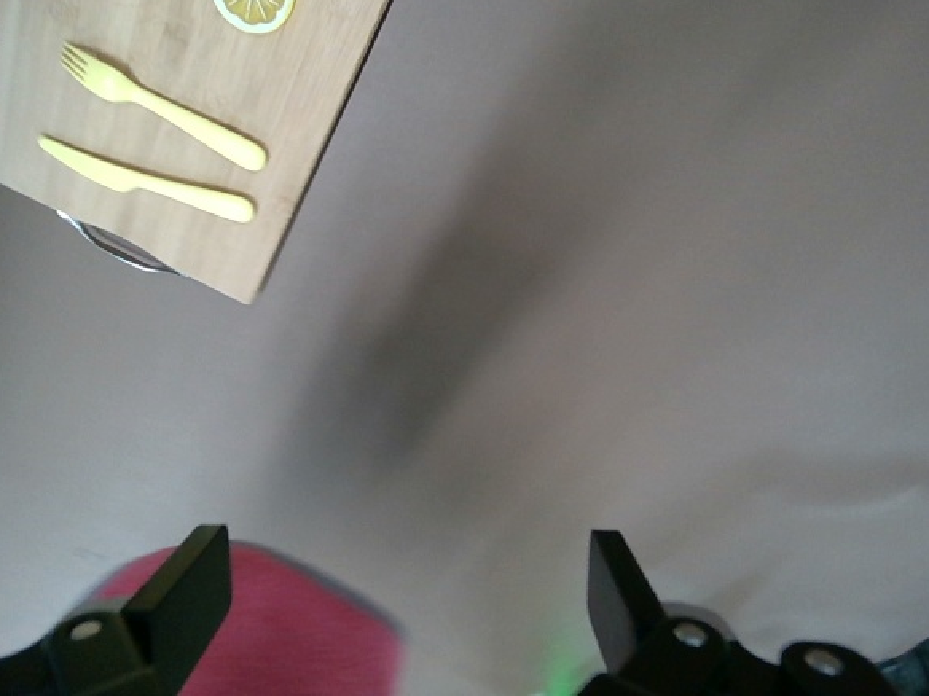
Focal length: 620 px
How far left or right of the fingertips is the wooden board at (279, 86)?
113 mm to the left
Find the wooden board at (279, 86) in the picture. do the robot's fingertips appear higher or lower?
lower
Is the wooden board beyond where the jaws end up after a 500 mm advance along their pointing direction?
no
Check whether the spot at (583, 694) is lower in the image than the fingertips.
yes
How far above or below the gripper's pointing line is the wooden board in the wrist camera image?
192 mm up
